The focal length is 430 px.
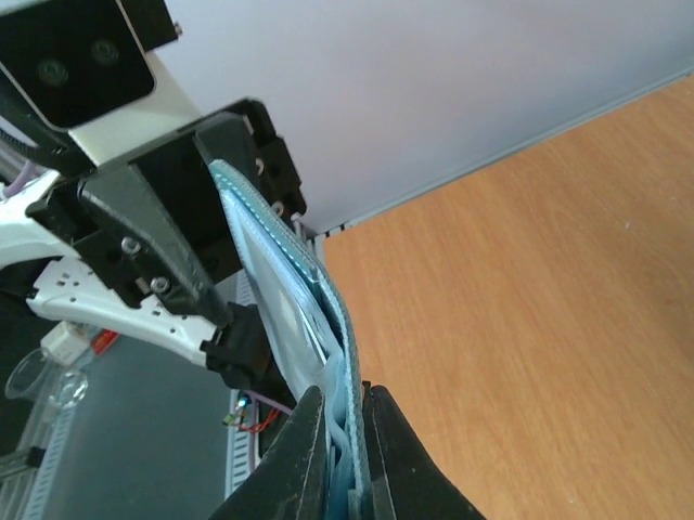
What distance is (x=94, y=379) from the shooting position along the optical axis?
30.23 inches

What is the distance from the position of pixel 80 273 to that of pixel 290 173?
1.158 ft

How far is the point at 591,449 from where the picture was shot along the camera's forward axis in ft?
1.269

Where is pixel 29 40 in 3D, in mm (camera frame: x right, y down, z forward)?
(-100, -69, 135)

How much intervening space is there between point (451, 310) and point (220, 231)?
0.402 m

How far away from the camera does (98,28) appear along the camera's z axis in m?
0.144

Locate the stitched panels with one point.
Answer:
(277,282)

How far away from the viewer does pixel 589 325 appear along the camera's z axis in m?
0.454

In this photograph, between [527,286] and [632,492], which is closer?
[632,492]

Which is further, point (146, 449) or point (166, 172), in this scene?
point (146, 449)

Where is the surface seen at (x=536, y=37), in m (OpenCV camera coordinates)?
(0.273, -0.312, 0.599)

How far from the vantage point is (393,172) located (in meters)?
0.732

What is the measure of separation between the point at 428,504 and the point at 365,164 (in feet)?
2.258

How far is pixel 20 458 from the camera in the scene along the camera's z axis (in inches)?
27.25

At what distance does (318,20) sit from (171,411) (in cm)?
59.2

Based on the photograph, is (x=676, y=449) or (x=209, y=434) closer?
(x=676, y=449)

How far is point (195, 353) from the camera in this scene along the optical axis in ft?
1.503

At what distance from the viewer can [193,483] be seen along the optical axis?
547 millimetres
